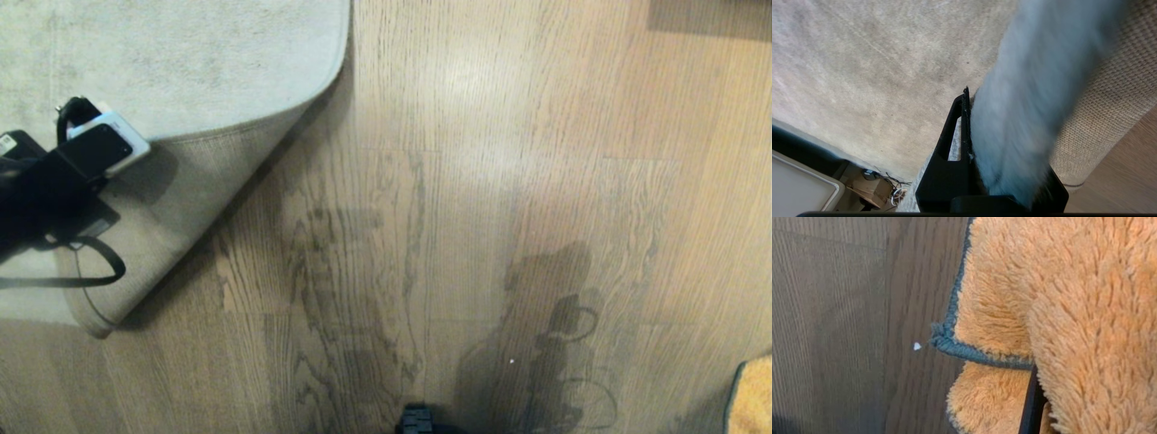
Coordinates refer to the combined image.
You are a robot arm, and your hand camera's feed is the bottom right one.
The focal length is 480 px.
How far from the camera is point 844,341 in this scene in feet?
1.530

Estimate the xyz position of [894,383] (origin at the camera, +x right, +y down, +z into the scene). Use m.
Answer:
(-0.065, 0.056, 0.467)

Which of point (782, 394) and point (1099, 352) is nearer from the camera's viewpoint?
point (1099, 352)

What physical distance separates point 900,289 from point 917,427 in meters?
0.138

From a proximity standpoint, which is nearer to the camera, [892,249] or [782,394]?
[892,249]

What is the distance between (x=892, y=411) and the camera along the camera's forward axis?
47.8 cm

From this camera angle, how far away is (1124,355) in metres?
0.084

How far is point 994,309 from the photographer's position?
125mm

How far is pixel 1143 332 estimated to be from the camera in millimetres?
84

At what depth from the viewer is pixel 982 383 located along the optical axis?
13.9 centimetres

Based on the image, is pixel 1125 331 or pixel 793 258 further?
pixel 793 258

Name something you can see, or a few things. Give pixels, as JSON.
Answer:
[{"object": "orange cloth", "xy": [1140, 253]}]

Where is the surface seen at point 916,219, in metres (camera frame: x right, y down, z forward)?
(-0.036, -0.084, 0.408)

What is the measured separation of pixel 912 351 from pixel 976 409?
317mm

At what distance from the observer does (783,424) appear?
517 millimetres

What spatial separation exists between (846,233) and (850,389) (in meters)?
0.148

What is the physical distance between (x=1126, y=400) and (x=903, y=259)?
357 millimetres

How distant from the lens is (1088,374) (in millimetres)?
85
